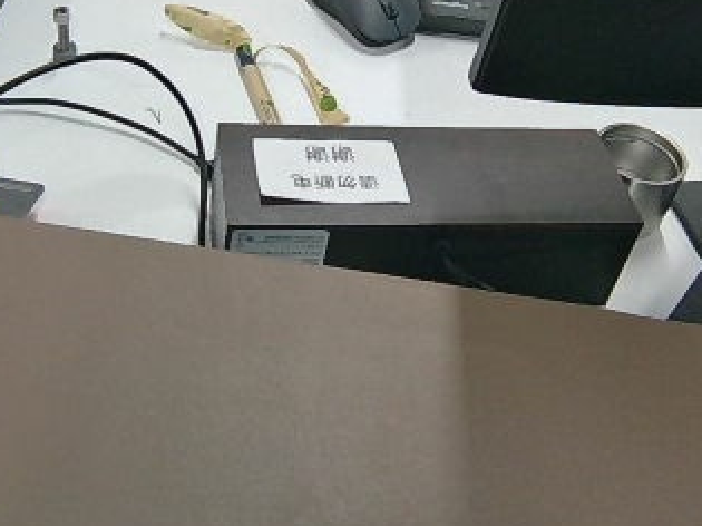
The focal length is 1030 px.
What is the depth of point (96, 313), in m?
0.41
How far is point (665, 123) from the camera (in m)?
0.74
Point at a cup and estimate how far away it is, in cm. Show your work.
Position in the image: (649, 163)
Endpoints: (633, 125), (669, 209)
Size in pixels = √((669 - 633)² + (209 - 125)²) = 91 px
Real size ≈ 5.7 cm
Depth = focal length × real size / size in pixels = 1030 × 5.7 / 91 = 64.5 cm
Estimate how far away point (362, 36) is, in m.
0.76
